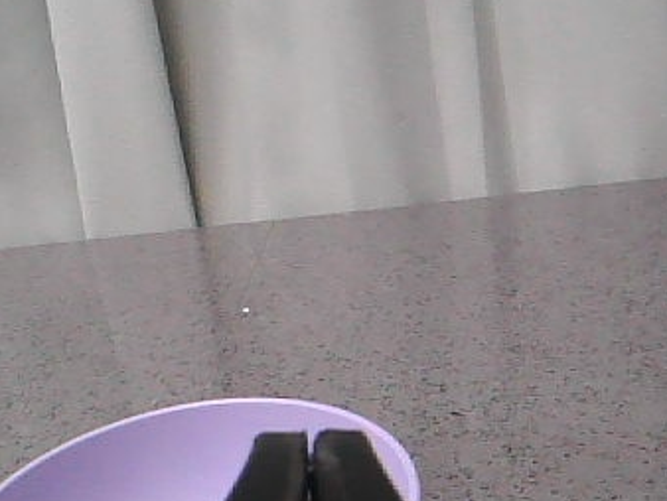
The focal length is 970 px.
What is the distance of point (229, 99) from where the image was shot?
0.780m

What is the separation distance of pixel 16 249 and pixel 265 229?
208 mm

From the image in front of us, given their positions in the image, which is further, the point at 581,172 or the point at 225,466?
the point at 581,172

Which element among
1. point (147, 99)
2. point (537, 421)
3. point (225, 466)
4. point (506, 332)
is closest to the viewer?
point (225, 466)

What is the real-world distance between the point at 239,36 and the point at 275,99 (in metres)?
0.056

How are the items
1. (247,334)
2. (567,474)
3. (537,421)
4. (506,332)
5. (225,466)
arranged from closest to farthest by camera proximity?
(225,466), (567,474), (537,421), (506,332), (247,334)

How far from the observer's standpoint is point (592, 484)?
0.369 metres

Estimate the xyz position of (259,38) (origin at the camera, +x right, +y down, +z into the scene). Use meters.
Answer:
(-0.058, -0.167, 0.767)

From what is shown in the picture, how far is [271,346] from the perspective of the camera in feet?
1.759

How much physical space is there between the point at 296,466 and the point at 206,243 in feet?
2.126

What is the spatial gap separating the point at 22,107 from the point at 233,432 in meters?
0.523

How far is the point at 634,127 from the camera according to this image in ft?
2.506

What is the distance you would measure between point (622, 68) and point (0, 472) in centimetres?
54.0

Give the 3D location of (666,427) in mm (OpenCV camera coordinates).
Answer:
(135, 72, 403)

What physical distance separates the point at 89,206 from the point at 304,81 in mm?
203

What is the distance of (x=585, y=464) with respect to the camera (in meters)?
0.384

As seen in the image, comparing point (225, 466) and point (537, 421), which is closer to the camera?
point (225, 466)

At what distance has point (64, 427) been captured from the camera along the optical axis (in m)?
0.471

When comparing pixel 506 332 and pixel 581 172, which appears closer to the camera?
pixel 506 332

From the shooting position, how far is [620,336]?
49.5 cm

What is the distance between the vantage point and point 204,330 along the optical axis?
572 millimetres

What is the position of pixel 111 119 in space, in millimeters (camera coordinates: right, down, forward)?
(-175, -103, 767)

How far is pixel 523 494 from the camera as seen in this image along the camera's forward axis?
0.368 meters
